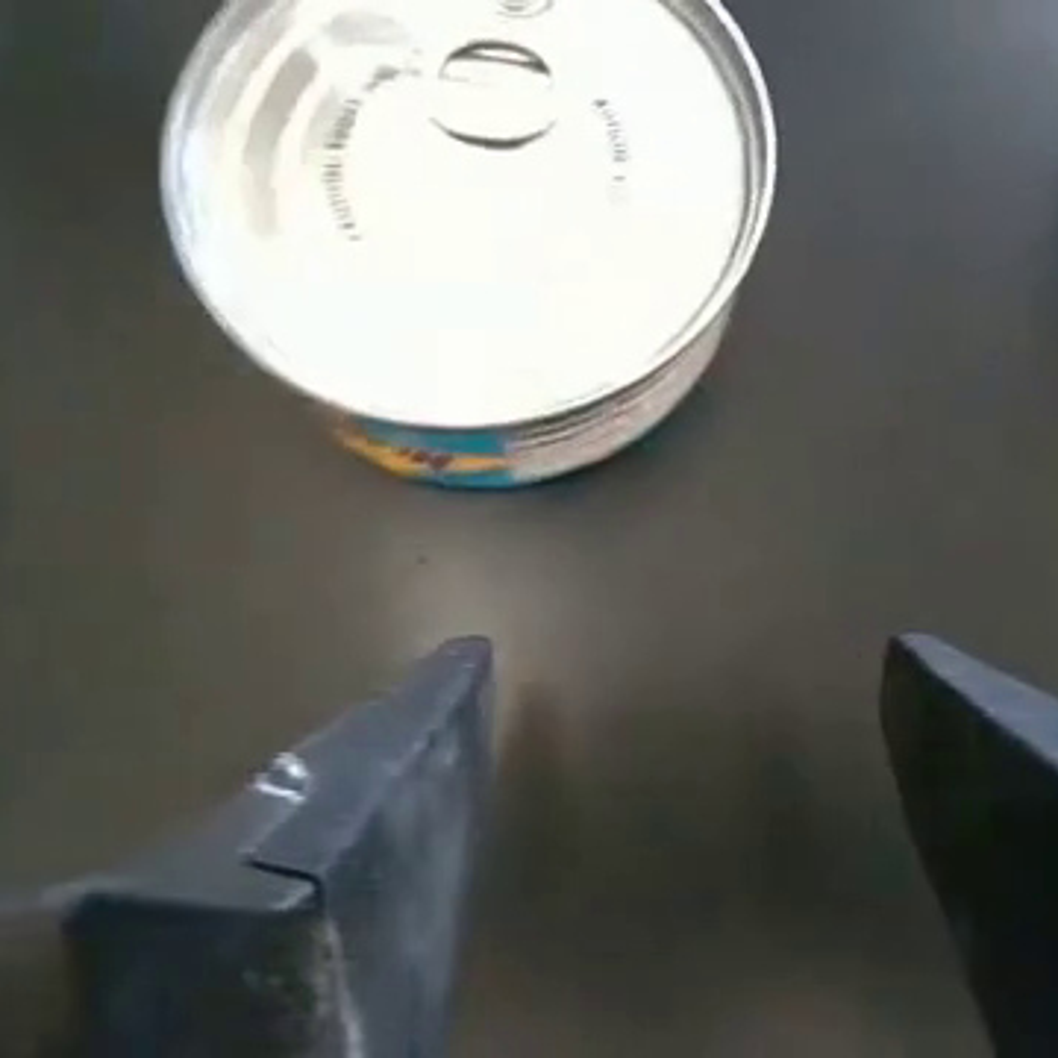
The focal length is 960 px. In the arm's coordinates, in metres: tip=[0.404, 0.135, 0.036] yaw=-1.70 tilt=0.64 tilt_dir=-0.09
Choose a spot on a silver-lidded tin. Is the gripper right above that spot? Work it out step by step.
Silver-lidded tin: pixel (471, 171)
Going straight down, the gripper lands at: (699, 722)
Gap right in the picture: about -0.031 m
Gap up in the picture: about 0.066 m
Picture right, in the arm's axes = (cos(yaw), sin(yaw)) = (cos(-1.70), sin(-1.70)) = (-0.129, -0.992)
Picture up, in the arm's axes = (-sin(yaw), cos(yaw)) = (0.992, -0.129)
Move = gap right * picture right + gap up * picture up = -0.031 * (-0.129, -0.992) + 0.066 * (0.992, -0.129) = (0.069, 0.022) m
Target = tip + move = (0.404, 0.135) + (0.069, 0.022) = (0.473, 0.157) m
Length of the move = sqrt(0.069^2 + 0.022^2) = 0.072 m
Lined up (within 0.02 m)? 0.072 >= 0.02, so no
